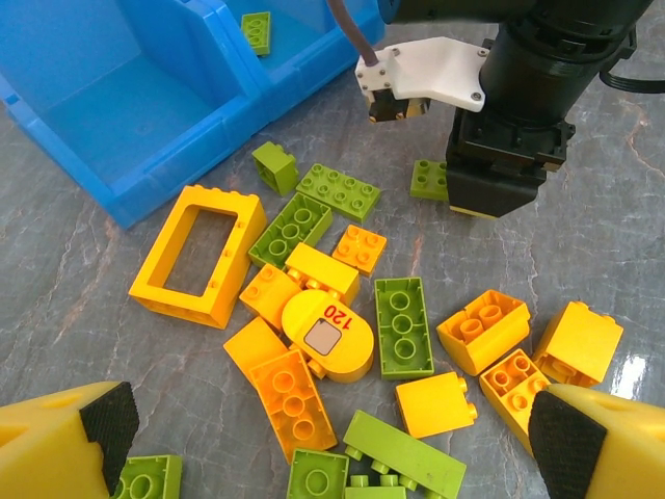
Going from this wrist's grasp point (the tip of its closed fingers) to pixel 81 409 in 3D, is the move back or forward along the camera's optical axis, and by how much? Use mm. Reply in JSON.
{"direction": "back", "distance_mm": 19}

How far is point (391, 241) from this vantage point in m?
0.32

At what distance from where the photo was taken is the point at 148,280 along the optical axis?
285mm

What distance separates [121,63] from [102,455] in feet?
1.60

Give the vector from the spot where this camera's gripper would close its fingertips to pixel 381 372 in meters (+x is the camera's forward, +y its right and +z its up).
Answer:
(0.159, 0.032, -0.041)

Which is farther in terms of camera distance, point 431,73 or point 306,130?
point 306,130

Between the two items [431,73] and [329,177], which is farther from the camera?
[329,177]

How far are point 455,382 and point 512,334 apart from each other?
0.04 meters

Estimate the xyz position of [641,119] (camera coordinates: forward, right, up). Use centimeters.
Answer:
(35.4, 27.4, 11.5)

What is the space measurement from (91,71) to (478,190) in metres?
0.43

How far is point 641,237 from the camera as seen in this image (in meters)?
0.30

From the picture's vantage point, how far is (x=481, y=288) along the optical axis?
0.957 ft

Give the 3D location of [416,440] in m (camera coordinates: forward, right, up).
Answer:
(0.220, 0.048, -0.103)

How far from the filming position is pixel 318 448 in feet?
0.79

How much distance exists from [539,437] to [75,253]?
36.3 cm

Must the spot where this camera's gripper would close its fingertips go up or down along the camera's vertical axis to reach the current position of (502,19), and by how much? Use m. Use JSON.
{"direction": "up", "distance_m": 0.138}

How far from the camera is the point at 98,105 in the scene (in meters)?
0.43

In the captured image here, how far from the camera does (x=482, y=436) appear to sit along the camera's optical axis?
9.68 inches

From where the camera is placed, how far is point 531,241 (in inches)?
12.06

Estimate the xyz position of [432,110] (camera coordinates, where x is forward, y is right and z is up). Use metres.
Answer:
(0.382, 0.099, 0.131)

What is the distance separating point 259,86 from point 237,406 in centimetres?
24.5

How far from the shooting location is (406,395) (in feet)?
0.81

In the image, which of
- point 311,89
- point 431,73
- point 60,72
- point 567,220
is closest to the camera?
point 431,73

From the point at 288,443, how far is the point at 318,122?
0.28 m

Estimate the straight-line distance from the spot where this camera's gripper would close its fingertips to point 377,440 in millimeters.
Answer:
148

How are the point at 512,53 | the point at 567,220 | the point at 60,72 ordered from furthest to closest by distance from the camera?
1. the point at 60,72
2. the point at 567,220
3. the point at 512,53

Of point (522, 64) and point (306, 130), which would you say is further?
point (306, 130)
